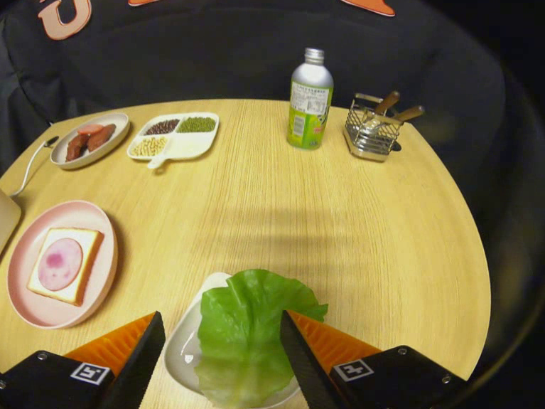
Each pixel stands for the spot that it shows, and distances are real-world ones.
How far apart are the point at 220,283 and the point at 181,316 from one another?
6.0 cm

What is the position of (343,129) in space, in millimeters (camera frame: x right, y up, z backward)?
(148, 171, -431)

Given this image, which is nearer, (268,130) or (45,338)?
(45,338)

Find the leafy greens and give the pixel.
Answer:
[244,341]

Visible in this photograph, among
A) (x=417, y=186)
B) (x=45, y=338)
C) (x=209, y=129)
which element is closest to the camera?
(x=45, y=338)

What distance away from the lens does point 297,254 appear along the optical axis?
26.1cm

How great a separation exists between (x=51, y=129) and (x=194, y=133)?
613 mm

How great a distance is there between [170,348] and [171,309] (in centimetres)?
5.0

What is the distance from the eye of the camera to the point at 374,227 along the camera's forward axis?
0.290 meters

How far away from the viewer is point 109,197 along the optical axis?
30.0cm

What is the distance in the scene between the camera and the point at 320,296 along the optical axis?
0.231 m

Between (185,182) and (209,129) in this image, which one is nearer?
(185,182)

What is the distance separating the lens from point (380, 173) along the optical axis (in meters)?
0.355

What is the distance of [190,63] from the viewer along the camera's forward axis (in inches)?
19.74

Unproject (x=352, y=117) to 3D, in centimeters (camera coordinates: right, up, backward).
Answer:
(15.0, 17.9, -37.7)

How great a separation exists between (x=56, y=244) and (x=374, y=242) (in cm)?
41.9

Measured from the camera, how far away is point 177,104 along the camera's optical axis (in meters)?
0.514

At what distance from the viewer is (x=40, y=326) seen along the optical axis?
0.127 meters
